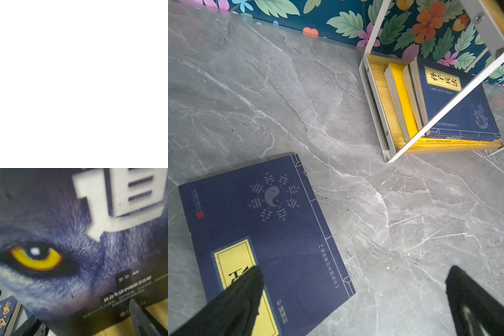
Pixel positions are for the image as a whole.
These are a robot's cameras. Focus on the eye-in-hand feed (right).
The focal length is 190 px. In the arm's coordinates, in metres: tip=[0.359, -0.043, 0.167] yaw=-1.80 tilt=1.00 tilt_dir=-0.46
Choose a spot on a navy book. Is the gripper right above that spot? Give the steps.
Navy book: at (272, 232)
Going straight down, the gripper lands at: (311, 279)
Offset right in the picture ~ -0.048 m
Offset up in the picture ~ 0.044 m
Picture right, in the arm's axes = (cos(yaw), sin(yaw)) = (cos(-1.80), sin(-1.80)) = (-0.227, -0.974)
Picture up, in the arm's axes = (-sin(yaw), cos(yaw)) = (0.974, -0.227)
Move = offset right * picture right + offset up * picture up = -0.048 * (-0.227, -0.974) + 0.044 * (0.974, -0.227) = (0.054, 0.037) m
New position = tip + move = (0.359, -0.043) + (0.054, 0.037) = (0.413, -0.006) m
Distance to move = sqrt(0.054**2 + 0.037**2) = 0.065 m
Lined up (within 0.02 m)? 0.065 >= 0.02, so no
